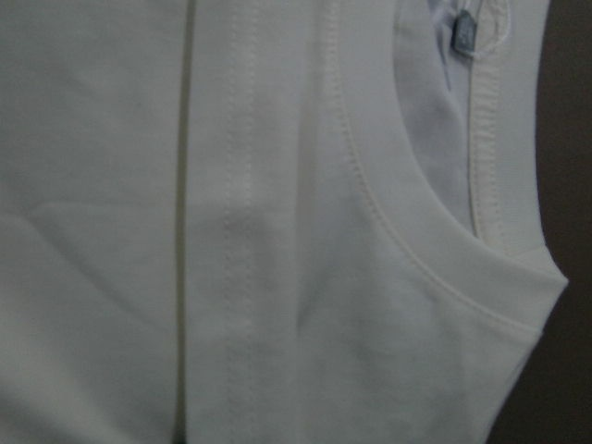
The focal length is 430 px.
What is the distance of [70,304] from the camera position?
13.4cm

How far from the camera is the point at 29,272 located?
132 millimetres

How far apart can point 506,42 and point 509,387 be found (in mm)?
133

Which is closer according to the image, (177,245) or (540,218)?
(177,245)

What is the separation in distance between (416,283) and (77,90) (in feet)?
0.434

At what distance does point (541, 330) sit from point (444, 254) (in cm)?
4.9

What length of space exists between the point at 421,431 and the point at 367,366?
0.104 ft

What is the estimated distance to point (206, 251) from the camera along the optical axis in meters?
0.142

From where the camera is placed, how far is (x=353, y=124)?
0.153 meters

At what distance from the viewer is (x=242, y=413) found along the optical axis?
14.0 cm

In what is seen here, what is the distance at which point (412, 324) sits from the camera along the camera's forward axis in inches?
5.98

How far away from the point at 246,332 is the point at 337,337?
3.2cm

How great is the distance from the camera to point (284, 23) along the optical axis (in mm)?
151

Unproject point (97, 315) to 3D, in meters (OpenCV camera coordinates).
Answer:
(-0.063, 0.030, 0.136)

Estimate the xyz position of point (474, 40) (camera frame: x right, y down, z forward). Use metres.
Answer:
(0.069, -0.070, 0.166)

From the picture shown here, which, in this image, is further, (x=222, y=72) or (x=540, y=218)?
(x=540, y=218)

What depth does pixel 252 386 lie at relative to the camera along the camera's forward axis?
140 mm

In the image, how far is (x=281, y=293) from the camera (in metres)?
0.145

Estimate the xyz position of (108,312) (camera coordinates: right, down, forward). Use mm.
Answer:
(-60, 29, 136)

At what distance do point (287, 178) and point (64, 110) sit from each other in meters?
0.075

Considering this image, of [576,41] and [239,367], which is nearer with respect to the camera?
[239,367]
